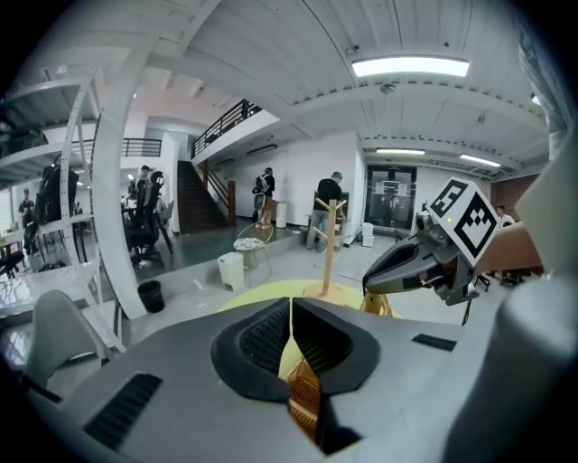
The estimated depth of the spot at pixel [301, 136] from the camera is 327.2 cm.
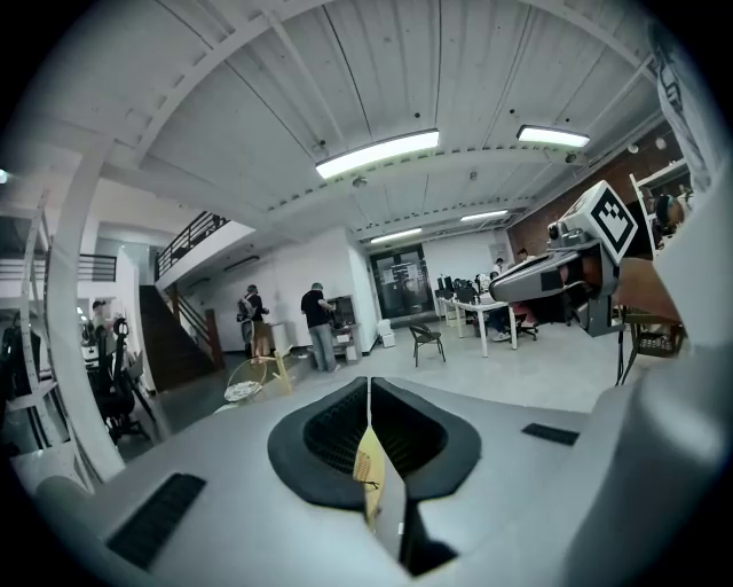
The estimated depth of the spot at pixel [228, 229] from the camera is 262.9 cm.
